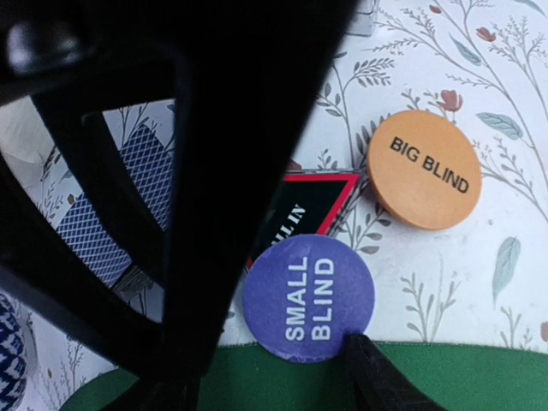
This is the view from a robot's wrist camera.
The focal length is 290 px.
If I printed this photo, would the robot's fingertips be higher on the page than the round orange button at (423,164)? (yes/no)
No.
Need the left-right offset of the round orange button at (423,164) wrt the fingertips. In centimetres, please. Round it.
6 cm to the right.
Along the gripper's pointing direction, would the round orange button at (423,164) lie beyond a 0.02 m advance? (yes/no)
Yes.
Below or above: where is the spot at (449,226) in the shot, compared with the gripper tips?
Above.
